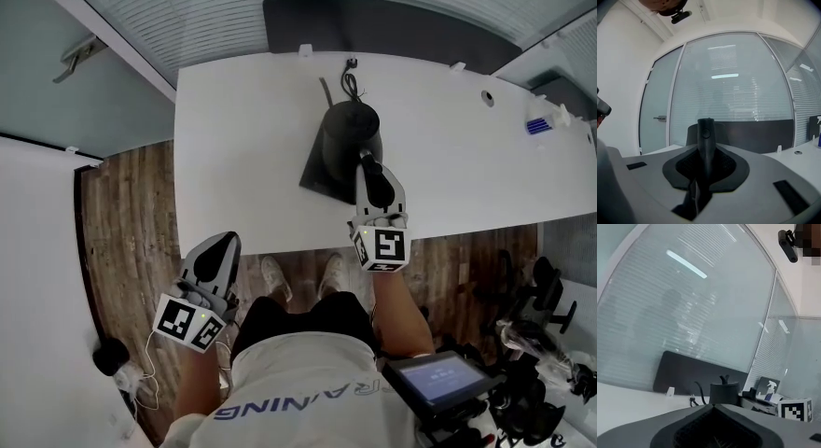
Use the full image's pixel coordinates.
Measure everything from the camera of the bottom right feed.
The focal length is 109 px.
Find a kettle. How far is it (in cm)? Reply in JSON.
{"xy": [725, 390], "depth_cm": 33.2}
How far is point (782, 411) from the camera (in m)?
0.23
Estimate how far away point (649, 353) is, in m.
0.53
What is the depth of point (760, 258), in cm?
92.5
